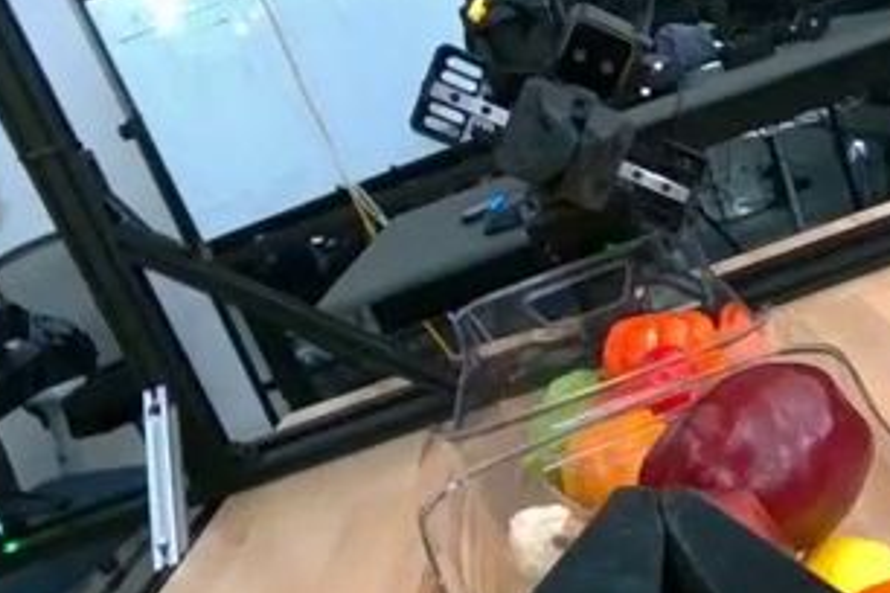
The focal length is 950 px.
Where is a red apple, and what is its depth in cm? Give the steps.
Pixel: (772, 437)
Opposite edges: (688, 409), (863, 482)
Apparent size = √((863 - 688)² + (482 - 409)²) = 190 px
Physical size ≈ 6.5 cm
Distance = focal length · physical size / apparent size = 950 · 6.5 / 190 = 32.5 cm
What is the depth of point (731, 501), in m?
0.290
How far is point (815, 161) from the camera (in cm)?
267.0
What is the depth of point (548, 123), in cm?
54.9
